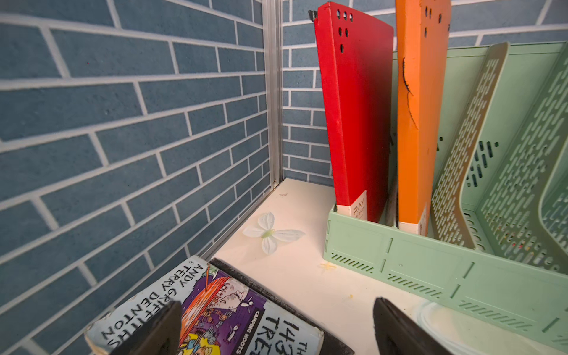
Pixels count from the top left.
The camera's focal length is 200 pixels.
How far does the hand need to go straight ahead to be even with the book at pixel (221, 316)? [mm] approx. 72 millimetres
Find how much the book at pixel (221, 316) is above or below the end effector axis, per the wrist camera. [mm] 122 millimetres down
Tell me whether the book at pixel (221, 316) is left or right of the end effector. left
